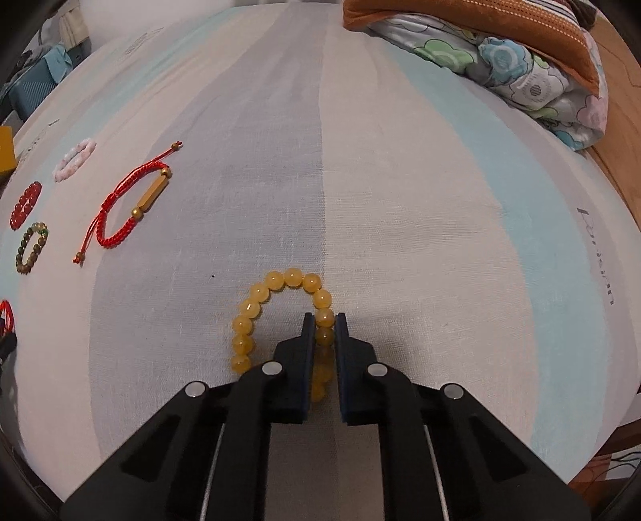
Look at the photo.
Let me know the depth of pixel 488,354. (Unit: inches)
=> 4.7 in
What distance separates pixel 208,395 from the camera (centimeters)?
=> 6.3 cm
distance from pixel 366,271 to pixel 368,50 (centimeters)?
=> 50.0 cm
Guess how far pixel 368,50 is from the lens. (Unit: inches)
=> 14.3 in
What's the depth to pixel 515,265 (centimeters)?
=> 14.9 cm
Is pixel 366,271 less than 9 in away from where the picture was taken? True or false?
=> true
